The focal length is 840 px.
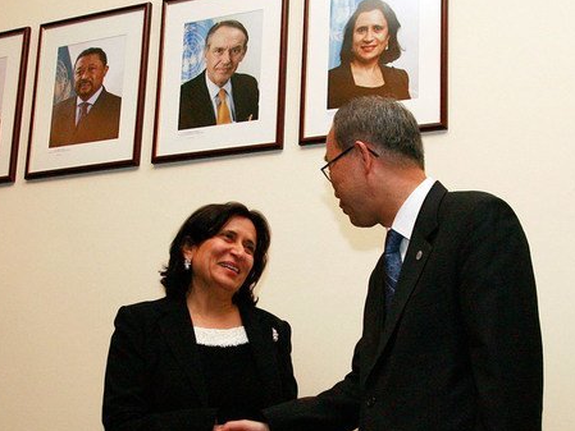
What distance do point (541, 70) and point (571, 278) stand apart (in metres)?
0.83

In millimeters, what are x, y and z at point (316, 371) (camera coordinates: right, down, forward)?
(120, 634, 3417)

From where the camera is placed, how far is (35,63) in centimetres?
437

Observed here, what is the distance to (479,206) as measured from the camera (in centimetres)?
202

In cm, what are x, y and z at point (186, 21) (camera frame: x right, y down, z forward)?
(-48, -93, 401)

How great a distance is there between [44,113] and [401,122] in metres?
2.44

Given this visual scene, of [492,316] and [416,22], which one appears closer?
[492,316]

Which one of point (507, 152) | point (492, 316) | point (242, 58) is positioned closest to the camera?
point (492, 316)

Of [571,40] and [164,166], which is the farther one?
[164,166]

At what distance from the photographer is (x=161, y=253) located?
3808 millimetres

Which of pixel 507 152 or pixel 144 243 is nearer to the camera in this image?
pixel 507 152

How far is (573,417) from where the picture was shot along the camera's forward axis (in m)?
2.96

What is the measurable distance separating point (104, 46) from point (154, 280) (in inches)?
48.3

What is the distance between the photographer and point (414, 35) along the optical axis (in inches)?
138

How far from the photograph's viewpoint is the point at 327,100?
3593 mm

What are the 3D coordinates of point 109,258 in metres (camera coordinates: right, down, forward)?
(-0.82, 0.20, 3.91)

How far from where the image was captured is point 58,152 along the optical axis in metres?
4.13

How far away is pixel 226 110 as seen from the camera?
3.78 meters

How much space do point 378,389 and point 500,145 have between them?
1.48m

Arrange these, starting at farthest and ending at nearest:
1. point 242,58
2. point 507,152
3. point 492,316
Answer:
point 242,58 > point 507,152 > point 492,316

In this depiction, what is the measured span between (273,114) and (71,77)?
1.19 m

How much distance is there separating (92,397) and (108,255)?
2.12 feet

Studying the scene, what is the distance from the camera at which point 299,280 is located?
353cm
